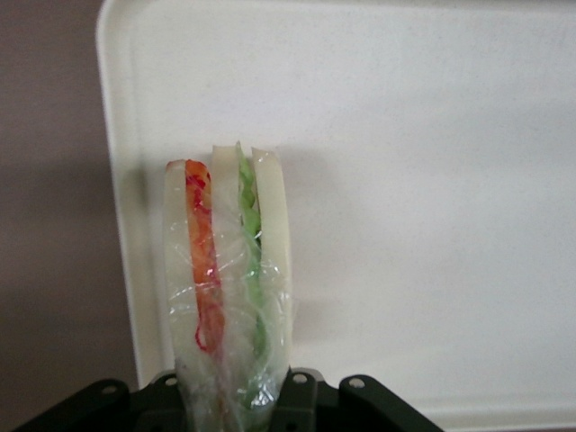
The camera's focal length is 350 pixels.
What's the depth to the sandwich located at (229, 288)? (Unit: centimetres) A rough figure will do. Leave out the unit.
12
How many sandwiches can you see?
Just one.
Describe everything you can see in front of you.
A sandwich in clear plastic wrap, with white bread and red and green fillings, is between two black gripper fingers at the bottom of the view. Behind it is a white tray with rounded corners and a raised rim. A plain brownish-grey surface is visible to the left of the tray.
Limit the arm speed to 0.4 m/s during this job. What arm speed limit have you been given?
0.4 m/s.
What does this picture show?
It shows a plastic-wrapped sandwich between the black fingers of a gripper, with a white tray behind it.
